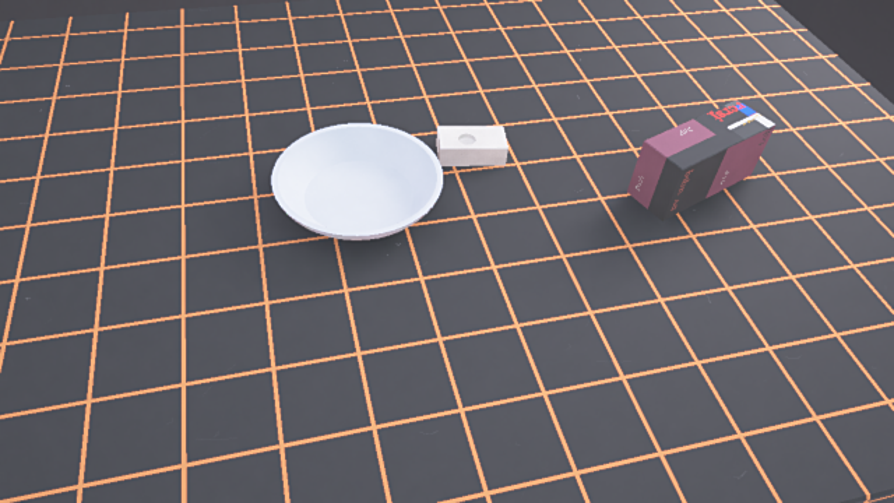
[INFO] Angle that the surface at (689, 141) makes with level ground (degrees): 0
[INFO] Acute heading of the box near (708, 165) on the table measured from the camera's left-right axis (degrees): 34
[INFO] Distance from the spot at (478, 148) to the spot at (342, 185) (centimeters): 13
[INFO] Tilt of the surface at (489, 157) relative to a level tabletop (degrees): 90
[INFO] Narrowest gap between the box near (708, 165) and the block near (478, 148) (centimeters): 11
